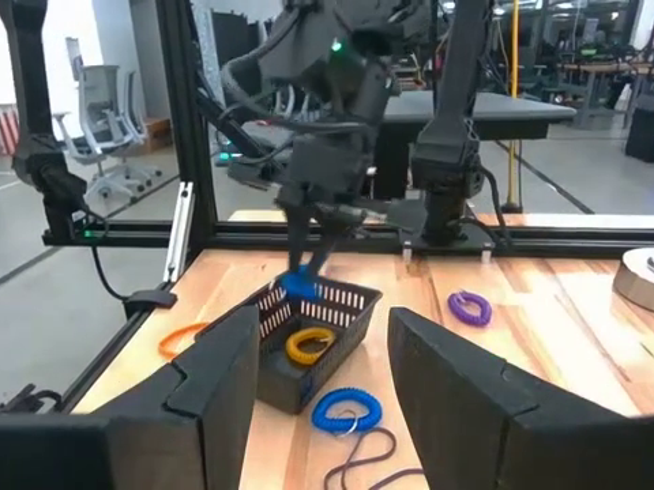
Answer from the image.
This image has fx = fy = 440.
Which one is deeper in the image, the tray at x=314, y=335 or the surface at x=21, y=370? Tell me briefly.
I think the surface at x=21, y=370.

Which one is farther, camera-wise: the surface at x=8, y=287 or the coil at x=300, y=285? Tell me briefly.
The surface at x=8, y=287.

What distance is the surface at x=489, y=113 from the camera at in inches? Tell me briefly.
It's about 34.7 in away.

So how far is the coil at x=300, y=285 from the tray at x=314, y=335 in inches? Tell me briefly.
The distance is about 2.2 in.

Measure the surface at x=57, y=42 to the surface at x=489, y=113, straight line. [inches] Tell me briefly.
Estimated: 139.4 in.

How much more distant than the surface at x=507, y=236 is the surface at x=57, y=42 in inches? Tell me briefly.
I'd say 99.9 in.

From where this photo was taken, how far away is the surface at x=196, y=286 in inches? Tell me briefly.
Its depth is about 22.3 in.

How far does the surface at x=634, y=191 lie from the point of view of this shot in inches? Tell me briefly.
Somewhere near 123.4 in.

